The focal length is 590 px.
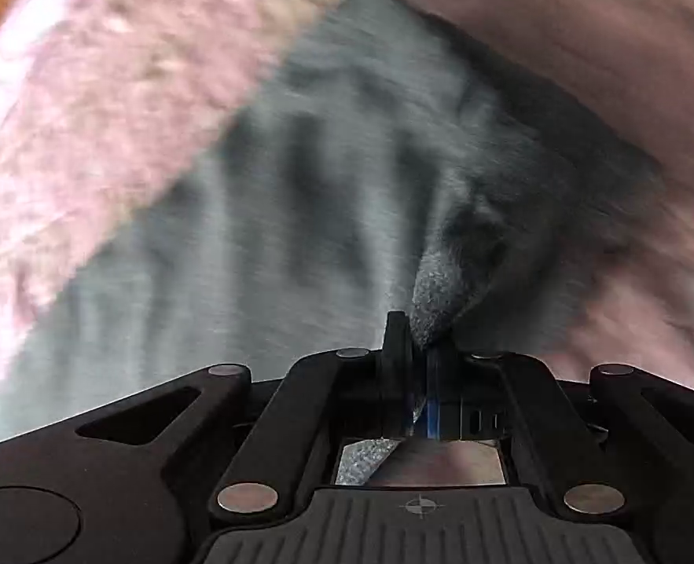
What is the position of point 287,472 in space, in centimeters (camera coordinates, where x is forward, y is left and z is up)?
(6.8, 0.8, -2.3)

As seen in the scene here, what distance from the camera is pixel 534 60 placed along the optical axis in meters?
0.208

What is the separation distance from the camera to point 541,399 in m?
0.082

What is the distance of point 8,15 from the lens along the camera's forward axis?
1.903 ft

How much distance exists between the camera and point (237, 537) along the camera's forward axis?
0.057 metres

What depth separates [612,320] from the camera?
16.7 cm

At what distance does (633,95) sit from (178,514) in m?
0.191

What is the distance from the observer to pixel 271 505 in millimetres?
62

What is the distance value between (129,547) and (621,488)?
0.054 meters

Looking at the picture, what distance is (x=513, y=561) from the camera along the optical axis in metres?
0.051

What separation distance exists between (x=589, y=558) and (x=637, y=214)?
148 mm

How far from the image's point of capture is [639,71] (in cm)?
18.0

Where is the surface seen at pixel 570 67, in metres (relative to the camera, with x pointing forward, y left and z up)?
(0.198, -0.083, 0.080)

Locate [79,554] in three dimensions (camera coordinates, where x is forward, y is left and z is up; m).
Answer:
(0.053, 0.029, -0.029)

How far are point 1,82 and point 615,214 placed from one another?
0.686 m

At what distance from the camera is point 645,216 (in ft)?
0.552

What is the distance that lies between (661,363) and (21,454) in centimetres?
16.0
